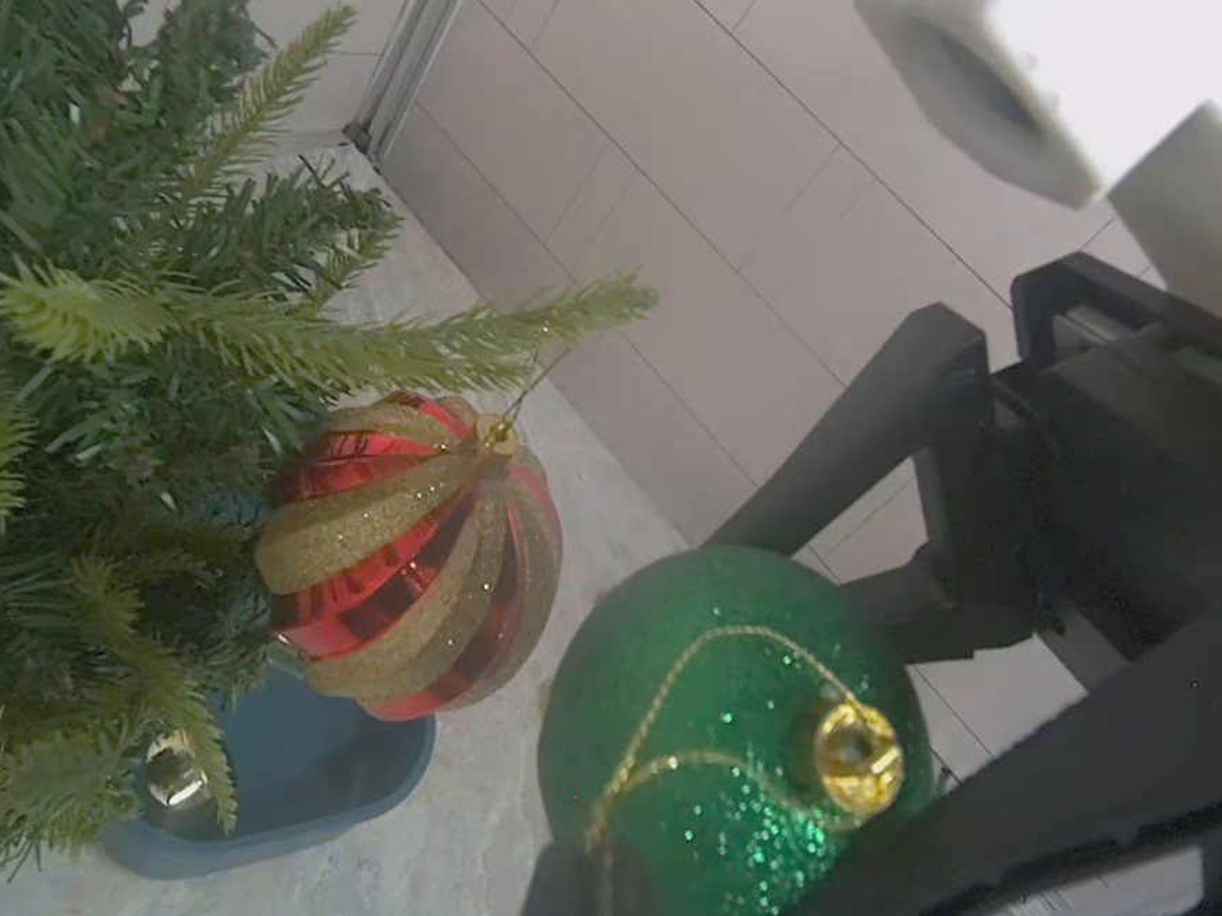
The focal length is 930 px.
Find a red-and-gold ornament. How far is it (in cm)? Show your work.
Pixel: (411, 545)
Edge pixels: (273, 597), (555, 512)
Apparent size = sqrt((555 - 273)^2 + (597 - 512)^2) = 295 px
Real size ≈ 6.6 cm
Depth = focal length * real size / apparent size = 930 * 6.6 / 295 = 20.8 cm
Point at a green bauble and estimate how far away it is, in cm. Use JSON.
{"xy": [727, 654], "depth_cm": 12.8}
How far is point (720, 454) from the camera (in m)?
0.834
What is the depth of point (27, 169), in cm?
18.9
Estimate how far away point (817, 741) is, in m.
0.120
